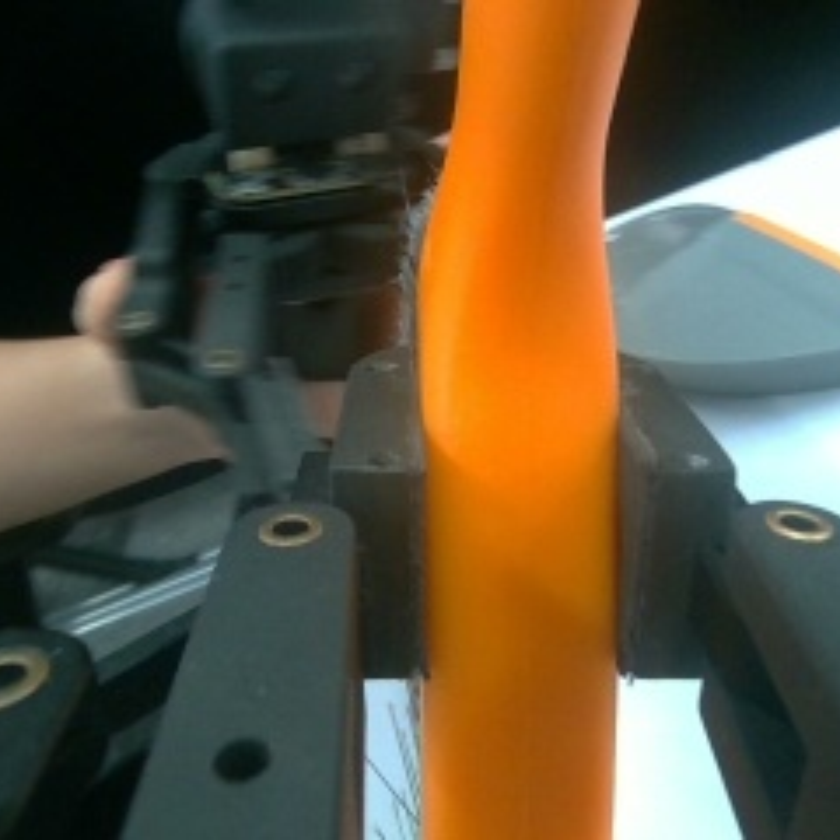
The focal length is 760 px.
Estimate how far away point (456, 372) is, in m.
0.08
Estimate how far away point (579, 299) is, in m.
0.08
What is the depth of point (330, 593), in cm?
6.2
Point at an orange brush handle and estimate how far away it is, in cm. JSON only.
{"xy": [519, 390], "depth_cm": 7.5}
